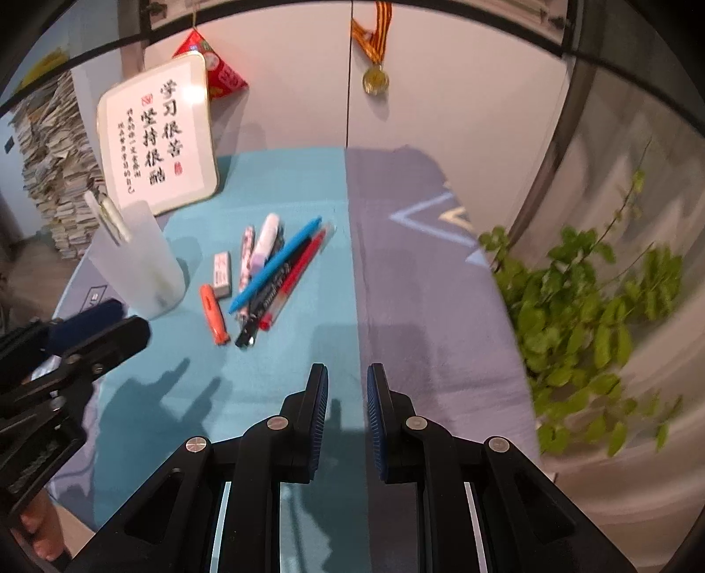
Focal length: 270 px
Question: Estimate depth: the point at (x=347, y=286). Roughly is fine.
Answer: 25 cm

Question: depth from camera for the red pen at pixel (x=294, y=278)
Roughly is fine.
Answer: 25 cm

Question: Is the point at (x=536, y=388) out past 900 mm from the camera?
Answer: no

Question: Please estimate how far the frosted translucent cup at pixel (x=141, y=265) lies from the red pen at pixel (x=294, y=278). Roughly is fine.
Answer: 14 cm

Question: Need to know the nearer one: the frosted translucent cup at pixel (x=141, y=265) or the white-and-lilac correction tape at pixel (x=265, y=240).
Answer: the frosted translucent cup

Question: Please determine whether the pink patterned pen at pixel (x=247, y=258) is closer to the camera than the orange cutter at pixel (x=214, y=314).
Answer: no

